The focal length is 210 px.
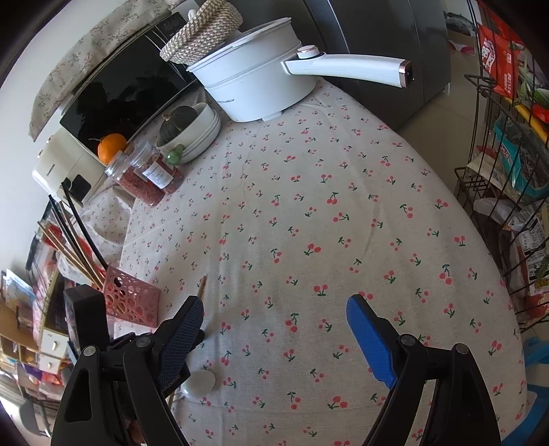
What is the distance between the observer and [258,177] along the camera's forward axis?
12.10 inches

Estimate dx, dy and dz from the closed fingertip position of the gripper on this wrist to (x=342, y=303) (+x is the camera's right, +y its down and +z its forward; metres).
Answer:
(0.059, 0.020, 0.051)

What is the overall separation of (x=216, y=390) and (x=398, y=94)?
2.677ft

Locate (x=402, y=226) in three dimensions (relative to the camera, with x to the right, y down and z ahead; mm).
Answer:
(125, -15, 183)

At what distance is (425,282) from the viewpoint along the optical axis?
15.0cm

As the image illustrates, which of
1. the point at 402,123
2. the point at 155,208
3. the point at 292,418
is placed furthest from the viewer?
the point at 402,123

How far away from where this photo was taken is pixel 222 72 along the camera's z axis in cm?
26.8

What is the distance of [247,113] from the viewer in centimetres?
35.6

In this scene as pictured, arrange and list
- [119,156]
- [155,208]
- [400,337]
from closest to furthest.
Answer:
[400,337] → [119,156] → [155,208]

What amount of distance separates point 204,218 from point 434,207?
1.029ft

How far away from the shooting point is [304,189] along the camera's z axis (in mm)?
259

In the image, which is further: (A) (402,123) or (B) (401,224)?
(A) (402,123)

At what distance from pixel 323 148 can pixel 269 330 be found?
24.7 centimetres

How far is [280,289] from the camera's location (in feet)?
0.701

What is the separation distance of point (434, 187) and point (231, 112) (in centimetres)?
38.2

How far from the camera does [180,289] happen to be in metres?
0.275

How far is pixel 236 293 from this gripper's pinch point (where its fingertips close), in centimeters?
11.7

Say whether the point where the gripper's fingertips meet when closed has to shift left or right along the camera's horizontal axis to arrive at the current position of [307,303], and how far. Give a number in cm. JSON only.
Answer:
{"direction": "right", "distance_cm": 2.9}

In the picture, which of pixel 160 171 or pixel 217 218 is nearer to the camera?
pixel 217 218

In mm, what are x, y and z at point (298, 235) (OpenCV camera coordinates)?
(24, -7, 234)

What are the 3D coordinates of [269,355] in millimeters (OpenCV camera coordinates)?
(-7, 111, 185)

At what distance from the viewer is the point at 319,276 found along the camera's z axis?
0.202 meters

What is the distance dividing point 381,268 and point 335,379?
4.26 inches

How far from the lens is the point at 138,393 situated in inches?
1.67

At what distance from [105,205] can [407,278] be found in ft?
2.506

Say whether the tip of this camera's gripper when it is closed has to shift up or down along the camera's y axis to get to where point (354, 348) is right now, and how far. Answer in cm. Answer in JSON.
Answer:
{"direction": "down", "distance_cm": 5.5}

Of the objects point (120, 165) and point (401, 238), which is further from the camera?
point (120, 165)
